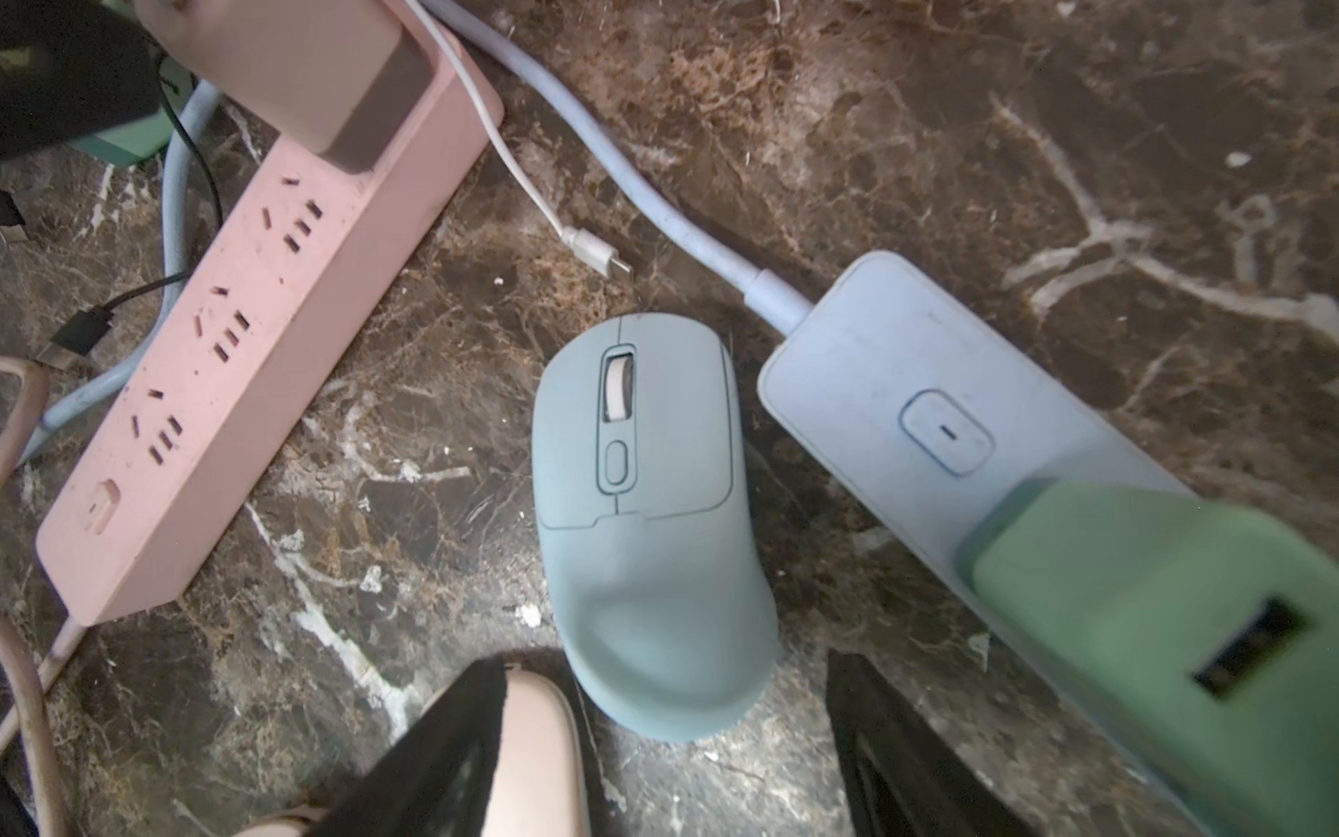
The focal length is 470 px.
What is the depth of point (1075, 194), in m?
0.122
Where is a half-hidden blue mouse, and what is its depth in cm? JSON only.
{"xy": [657, 585], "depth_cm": 10.6}
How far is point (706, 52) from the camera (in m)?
0.149
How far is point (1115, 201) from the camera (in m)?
0.120
